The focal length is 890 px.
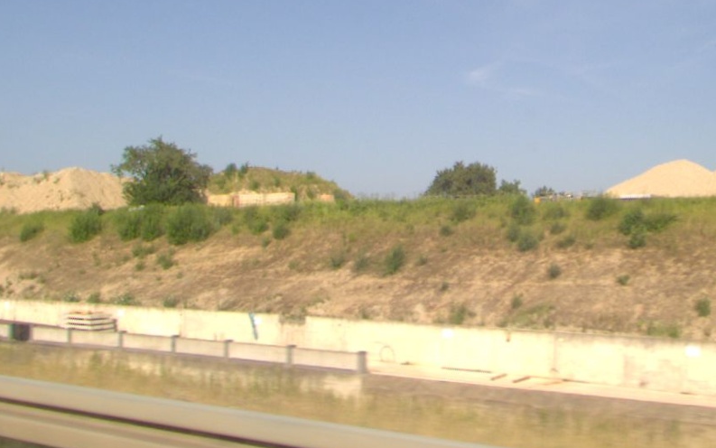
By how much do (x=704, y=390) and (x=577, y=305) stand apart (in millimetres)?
13612

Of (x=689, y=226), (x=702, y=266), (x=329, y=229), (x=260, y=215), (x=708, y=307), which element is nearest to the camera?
(x=708, y=307)

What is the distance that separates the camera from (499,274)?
48170mm

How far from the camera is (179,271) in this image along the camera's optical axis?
205 feet

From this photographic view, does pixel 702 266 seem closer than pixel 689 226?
Yes

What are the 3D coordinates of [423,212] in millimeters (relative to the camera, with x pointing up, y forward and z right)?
(745, 60086, 4470)

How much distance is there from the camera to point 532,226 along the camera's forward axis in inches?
2074

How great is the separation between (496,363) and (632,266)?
14095 mm

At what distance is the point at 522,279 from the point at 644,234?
22.7 feet

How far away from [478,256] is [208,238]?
24.2 m

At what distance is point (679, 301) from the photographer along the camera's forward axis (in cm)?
4019

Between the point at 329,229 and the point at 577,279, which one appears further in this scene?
the point at 329,229

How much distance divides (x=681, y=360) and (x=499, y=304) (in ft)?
51.7

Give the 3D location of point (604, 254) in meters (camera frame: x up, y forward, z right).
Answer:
(-1.60, 46.72, 13.33)

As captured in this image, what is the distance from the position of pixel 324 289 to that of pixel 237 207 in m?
22.3

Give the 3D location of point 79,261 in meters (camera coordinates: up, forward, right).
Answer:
(-2.77, 70.80, -21.08)

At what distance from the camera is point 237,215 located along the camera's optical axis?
69212 millimetres

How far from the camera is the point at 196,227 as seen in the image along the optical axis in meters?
67.4

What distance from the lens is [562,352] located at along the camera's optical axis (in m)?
32.4

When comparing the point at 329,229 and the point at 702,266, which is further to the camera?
the point at 329,229

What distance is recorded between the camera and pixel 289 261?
58.8 metres

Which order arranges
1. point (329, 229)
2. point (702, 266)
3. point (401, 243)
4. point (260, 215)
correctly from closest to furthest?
point (702, 266), point (401, 243), point (329, 229), point (260, 215)

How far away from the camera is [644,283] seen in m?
42.7
